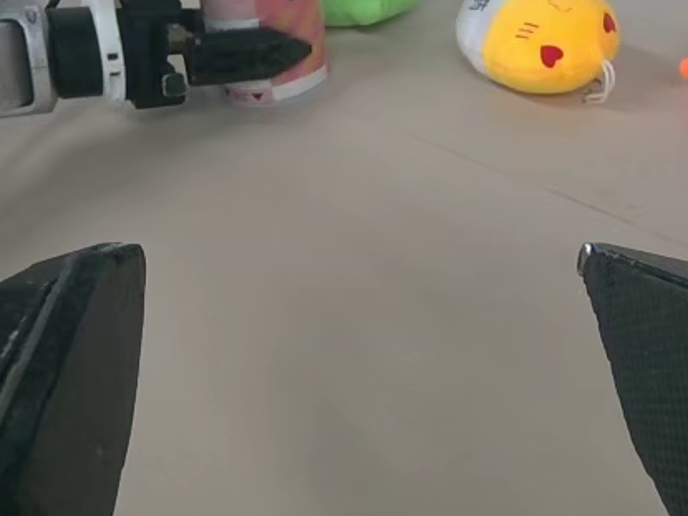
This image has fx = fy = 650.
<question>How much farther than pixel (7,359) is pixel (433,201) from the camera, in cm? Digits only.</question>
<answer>21.8</answer>
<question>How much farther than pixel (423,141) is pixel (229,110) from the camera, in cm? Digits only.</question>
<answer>5.2</answer>
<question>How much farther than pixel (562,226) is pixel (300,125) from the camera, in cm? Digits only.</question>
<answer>8.6</answer>
